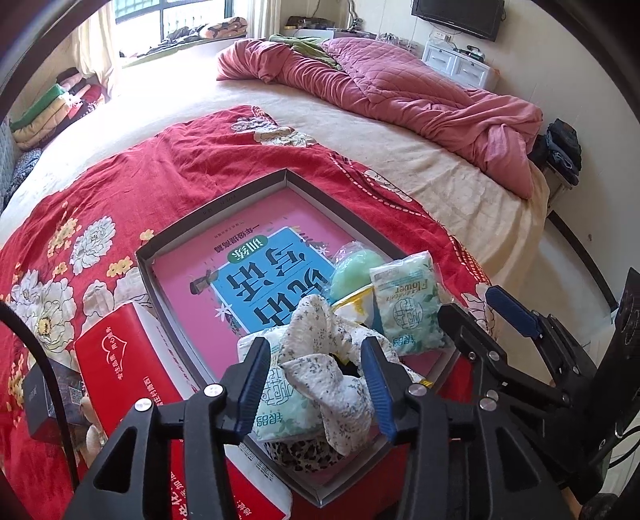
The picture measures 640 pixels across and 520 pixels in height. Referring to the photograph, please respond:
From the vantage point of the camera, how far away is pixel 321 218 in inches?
11.85

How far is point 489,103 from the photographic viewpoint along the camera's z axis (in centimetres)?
44.2

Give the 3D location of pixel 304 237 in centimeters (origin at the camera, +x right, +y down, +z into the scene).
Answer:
(-1.6, -4.9, 28.1)

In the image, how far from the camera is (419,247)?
291 millimetres

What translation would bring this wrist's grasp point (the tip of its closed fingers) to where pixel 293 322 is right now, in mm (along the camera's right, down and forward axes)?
(-12, -13, -4)

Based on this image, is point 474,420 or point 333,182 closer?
point 474,420

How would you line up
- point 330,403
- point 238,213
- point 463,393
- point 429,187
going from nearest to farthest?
point 330,403
point 463,393
point 238,213
point 429,187

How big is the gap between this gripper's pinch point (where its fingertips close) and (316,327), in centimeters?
0.9

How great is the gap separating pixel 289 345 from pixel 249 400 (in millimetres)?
44

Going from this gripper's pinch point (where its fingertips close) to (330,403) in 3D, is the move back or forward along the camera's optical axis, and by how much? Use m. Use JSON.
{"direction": "back", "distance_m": 0.032}

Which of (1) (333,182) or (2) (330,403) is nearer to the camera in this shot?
(2) (330,403)

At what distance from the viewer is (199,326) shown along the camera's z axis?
0.702 ft

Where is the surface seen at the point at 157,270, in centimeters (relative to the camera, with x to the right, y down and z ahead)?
(-17.9, -1.1, 23.2)

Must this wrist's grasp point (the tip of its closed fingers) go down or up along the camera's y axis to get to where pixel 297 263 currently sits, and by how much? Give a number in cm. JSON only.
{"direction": "up", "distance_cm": 5.3}

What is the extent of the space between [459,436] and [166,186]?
44.1cm

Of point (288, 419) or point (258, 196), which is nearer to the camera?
point (288, 419)

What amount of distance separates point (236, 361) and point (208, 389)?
0.137 meters

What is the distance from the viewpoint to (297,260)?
0.867 feet

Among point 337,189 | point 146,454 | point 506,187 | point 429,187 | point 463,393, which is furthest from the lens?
point 506,187

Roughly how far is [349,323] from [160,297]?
0.191 m

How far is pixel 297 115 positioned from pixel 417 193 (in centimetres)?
37.1

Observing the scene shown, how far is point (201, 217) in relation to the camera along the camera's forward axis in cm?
26.2

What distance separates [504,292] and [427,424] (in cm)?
15.6

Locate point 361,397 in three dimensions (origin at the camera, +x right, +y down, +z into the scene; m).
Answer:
(0.022, 0.057, 0.109)

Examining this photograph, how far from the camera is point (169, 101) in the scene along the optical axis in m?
0.588

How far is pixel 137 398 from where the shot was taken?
0.342 ft

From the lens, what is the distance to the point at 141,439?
0.047 meters
